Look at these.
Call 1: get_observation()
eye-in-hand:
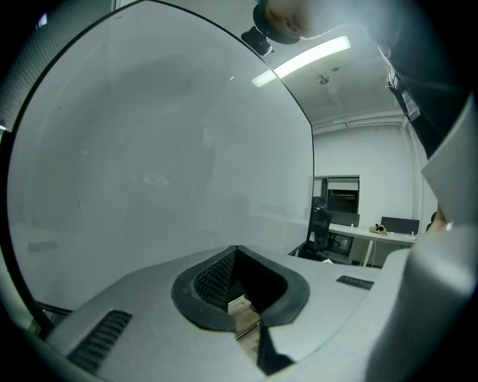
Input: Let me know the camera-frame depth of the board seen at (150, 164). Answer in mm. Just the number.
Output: 131
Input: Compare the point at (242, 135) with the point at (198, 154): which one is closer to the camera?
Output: point at (198, 154)
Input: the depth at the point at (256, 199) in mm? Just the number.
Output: 279
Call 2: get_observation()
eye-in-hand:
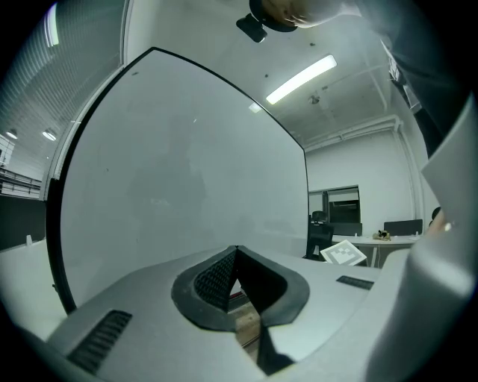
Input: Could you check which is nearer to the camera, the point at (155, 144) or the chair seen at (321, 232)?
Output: point at (155, 144)
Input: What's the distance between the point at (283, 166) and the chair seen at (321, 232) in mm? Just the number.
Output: 1485
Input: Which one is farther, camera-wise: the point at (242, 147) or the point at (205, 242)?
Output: point at (242, 147)
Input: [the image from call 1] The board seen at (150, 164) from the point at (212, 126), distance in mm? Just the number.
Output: 126
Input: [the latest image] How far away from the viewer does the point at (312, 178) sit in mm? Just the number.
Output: 2416
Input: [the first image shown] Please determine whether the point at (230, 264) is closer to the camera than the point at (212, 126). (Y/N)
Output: Y
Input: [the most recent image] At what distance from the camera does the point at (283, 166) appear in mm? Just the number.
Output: 522
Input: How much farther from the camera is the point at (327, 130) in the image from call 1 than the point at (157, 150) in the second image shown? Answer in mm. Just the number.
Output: 1665
